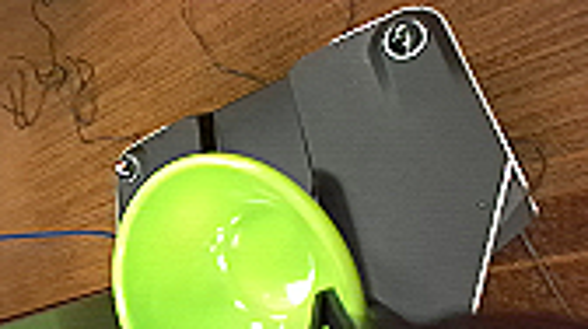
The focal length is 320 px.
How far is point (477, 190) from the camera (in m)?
0.356
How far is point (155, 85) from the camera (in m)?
0.946
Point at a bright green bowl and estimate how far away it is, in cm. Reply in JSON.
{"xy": [236, 250], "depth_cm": 15.9}
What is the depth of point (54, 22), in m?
1.151
